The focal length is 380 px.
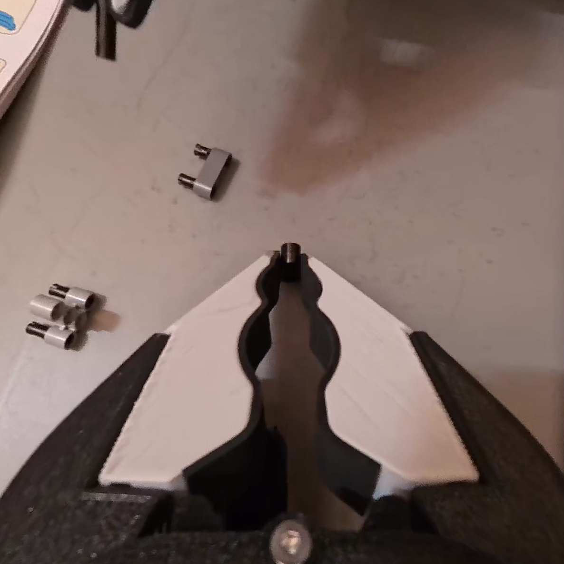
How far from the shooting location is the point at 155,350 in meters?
0.090

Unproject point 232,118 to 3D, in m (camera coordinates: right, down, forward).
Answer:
(-0.023, -0.077, 0.185)

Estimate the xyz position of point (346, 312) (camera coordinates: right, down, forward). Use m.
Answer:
(0.018, 0.008, 0.101)

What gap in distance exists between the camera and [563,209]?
0.174 meters

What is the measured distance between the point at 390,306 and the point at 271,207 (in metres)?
0.067

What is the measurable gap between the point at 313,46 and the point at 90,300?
0.535 feet

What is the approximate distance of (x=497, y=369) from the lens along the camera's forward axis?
5.95 inches

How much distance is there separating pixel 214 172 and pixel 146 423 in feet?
0.395

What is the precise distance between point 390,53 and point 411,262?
0.114m

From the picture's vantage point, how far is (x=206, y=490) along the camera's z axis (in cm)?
6.6

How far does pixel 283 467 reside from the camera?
13.8 centimetres

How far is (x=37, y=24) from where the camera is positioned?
19.3 centimetres

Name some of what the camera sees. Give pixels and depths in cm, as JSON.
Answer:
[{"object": "grey two-pin brick", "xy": [211, 171], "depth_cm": 16.8}, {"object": "grey tabletop", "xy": [408, 184], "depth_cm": 17.6}, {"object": "small black plastic connector", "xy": [290, 262], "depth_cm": 15.4}]

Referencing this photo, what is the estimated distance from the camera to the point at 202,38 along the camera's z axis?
19.9cm

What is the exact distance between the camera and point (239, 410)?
7.5 centimetres
